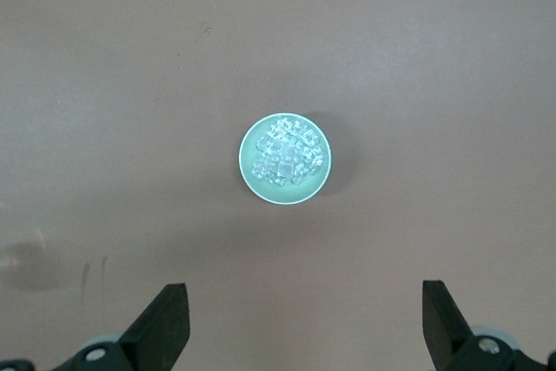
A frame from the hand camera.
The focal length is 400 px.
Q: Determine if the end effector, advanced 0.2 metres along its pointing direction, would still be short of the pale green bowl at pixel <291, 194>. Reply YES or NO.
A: YES
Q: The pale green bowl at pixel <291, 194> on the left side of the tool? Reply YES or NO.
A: YES
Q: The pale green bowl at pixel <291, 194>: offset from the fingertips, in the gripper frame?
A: 0.045 metres left, 0.066 metres down, 0.431 metres forward
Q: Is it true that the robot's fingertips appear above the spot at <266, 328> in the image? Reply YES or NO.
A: YES
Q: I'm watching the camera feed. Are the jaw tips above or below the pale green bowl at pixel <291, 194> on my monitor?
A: below
